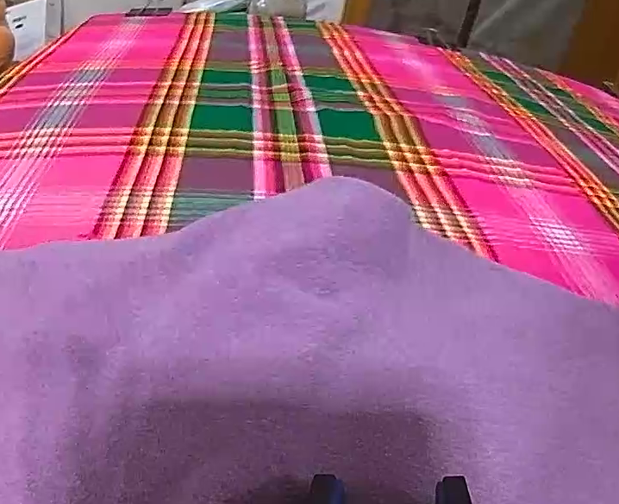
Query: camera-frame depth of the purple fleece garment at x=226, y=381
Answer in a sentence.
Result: The camera sees the purple fleece garment at x=226, y=381 at a depth of 132 millimetres.
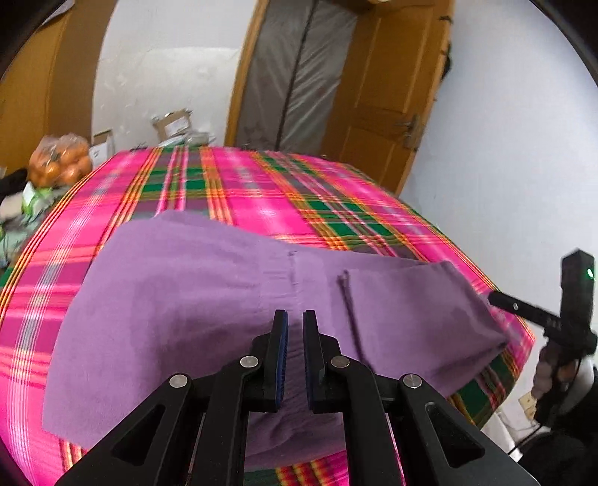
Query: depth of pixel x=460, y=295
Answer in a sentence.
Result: The camera sees pixel x=460, y=295 at a depth of 226 millimetres.
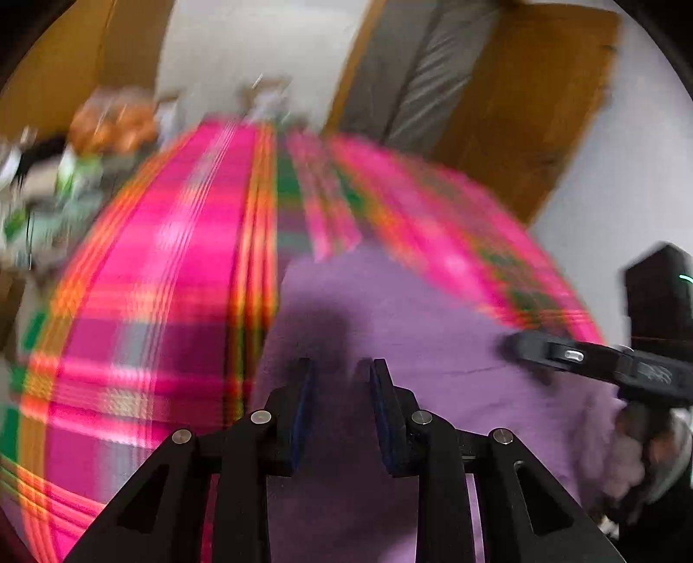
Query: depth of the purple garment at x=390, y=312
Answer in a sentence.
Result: The camera sees the purple garment at x=390, y=312 at a depth of 171 millimetres.
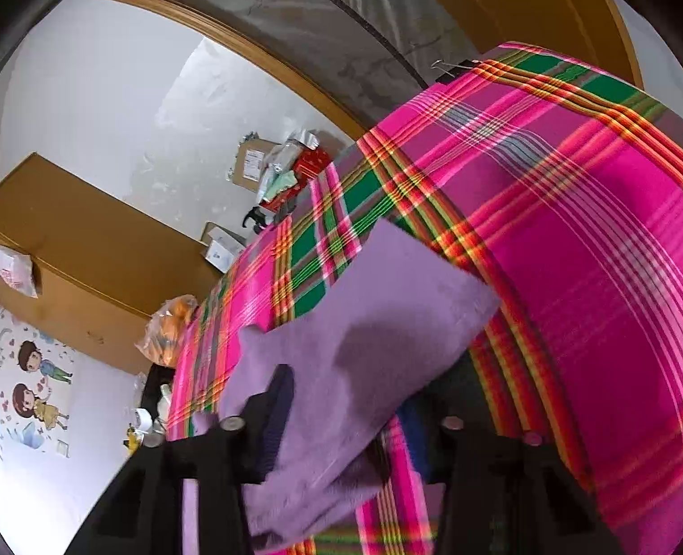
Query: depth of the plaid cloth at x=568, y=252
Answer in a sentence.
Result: The camera sees the plaid cloth at x=568, y=252 at a depth of 88 millimetres.
